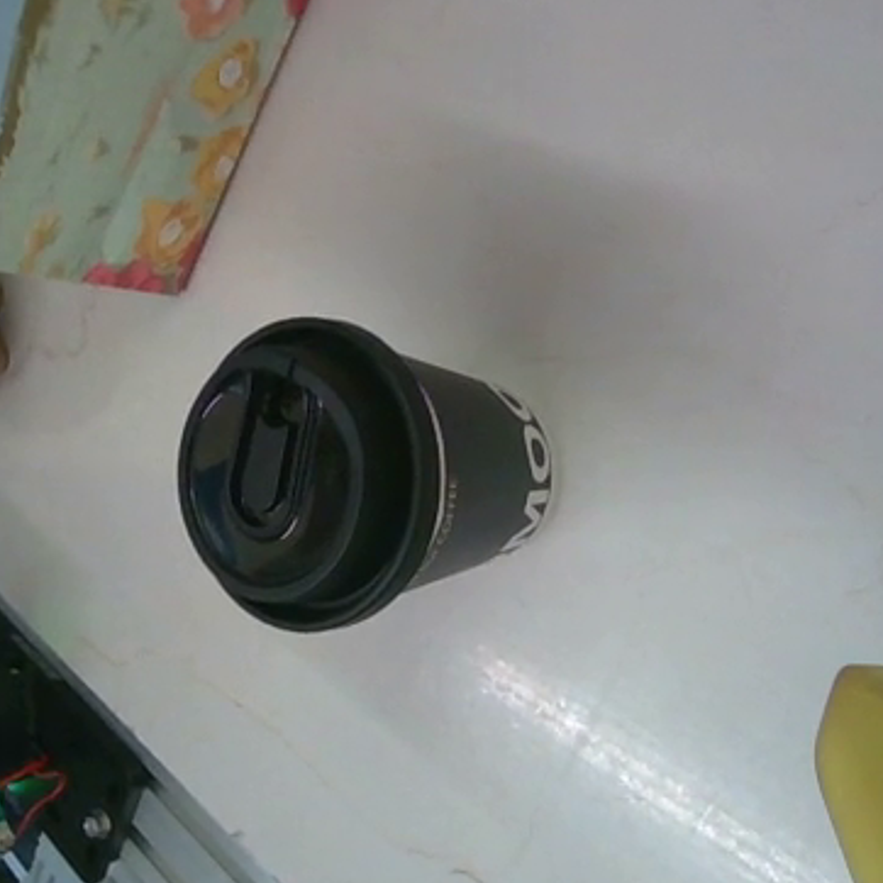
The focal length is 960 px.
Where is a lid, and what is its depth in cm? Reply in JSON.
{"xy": [296, 454], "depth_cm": 25.5}
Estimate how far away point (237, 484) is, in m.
0.27
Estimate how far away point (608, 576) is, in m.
0.33
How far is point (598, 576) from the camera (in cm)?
32.8
